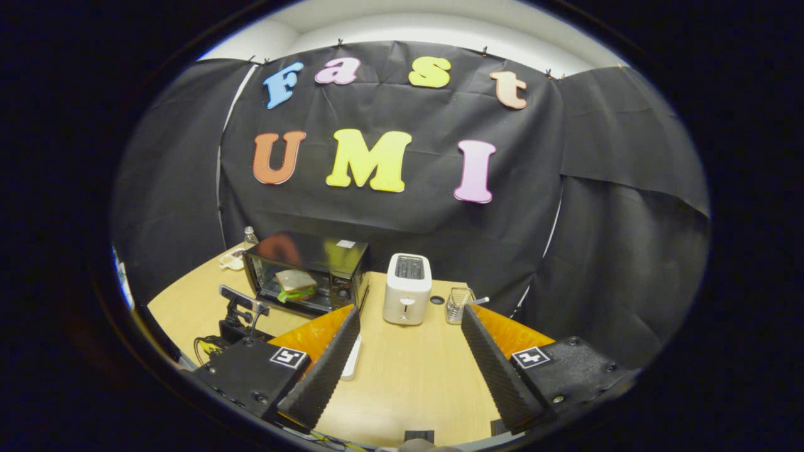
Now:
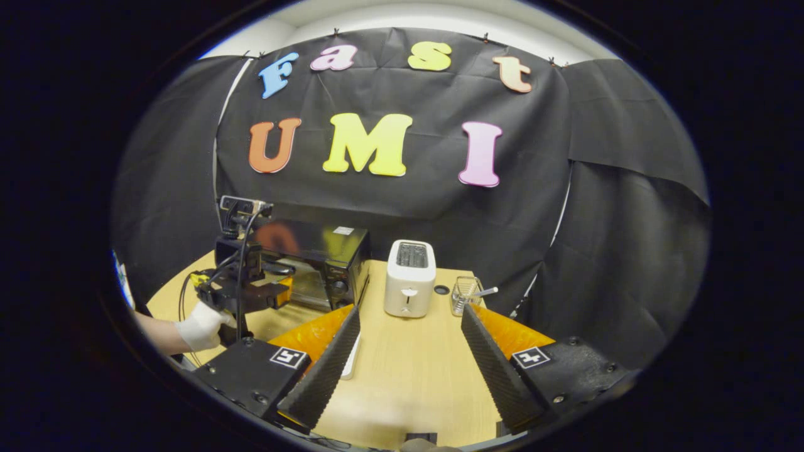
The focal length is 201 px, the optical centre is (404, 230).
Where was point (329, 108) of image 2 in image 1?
[333, 123]
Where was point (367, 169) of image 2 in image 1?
[368, 184]
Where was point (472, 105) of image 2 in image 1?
[469, 123]
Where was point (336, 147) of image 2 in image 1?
[339, 162]
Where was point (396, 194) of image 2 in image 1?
[394, 209]
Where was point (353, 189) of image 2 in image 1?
[354, 203]
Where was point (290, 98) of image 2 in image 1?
[295, 111]
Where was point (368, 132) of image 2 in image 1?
[369, 148]
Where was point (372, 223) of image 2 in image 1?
[371, 236]
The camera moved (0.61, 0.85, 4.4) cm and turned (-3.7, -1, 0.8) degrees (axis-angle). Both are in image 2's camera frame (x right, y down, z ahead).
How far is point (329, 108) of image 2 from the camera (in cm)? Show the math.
In image 1: (333, 123)
Lens distortion: too large to triangulate
Estimated depth: about 67.8 cm
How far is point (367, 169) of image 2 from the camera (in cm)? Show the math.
In image 1: (368, 184)
Lens distortion: too large to triangulate
Estimated depth: about 76.2 cm
